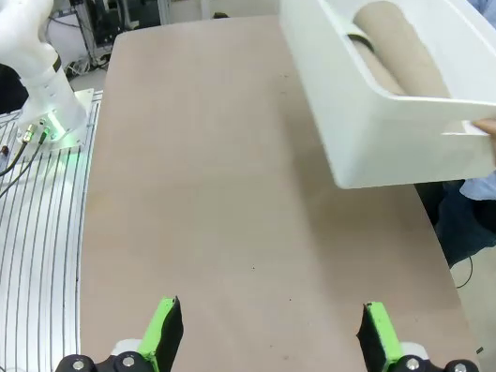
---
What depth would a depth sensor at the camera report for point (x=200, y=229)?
0.537 m
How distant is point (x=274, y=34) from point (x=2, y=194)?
0.857 m
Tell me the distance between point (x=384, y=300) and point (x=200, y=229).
0.313 m
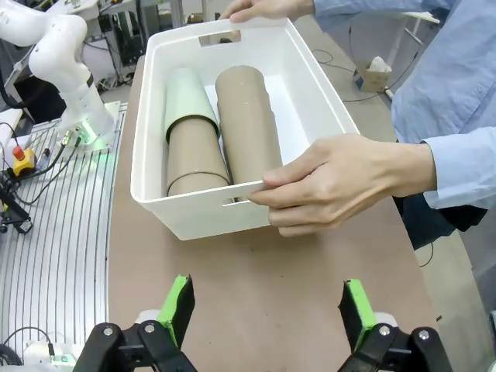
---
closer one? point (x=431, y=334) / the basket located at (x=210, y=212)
Point (x=431, y=334)
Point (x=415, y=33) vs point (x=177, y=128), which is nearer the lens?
Point (x=177, y=128)
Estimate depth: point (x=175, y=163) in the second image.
0.356 m
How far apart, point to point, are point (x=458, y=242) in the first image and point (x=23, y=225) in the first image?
1.034 m
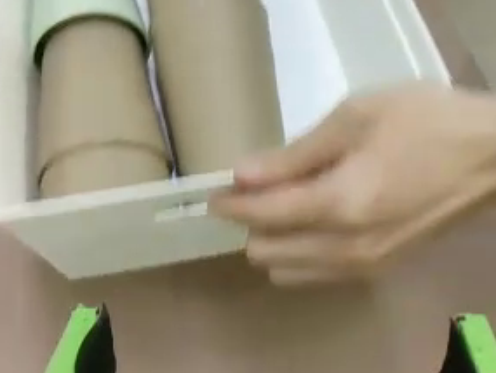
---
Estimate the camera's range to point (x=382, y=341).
0.516 m
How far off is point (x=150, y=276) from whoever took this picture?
0.531 m
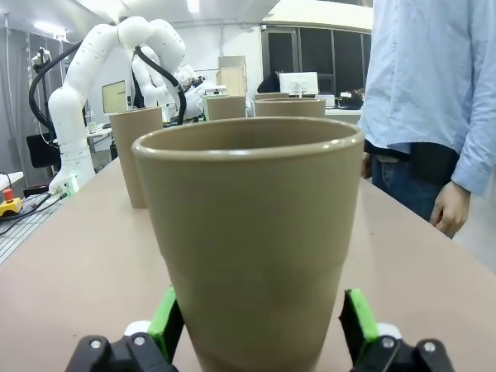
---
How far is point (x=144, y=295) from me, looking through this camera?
0.267 m
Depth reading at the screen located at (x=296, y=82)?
4.748 m
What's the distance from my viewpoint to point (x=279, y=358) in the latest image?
0.090 m
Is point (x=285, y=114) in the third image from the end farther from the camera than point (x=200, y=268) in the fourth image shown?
Yep
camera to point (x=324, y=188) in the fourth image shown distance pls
0.068 m
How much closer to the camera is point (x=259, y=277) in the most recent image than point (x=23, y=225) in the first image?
0.611 m
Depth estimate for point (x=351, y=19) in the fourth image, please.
5.044 m
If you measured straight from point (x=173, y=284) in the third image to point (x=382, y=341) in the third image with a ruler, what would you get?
0.184 m
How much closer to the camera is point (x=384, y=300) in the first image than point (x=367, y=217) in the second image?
0.077 m
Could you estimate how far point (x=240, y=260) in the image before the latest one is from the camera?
0.543 m
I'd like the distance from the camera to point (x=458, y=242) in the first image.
0.672 m
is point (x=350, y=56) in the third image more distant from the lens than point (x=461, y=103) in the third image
Yep
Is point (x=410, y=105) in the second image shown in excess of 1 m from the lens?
Nope
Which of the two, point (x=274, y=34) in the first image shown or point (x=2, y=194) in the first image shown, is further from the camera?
Point (x=274, y=34) in the first image shown
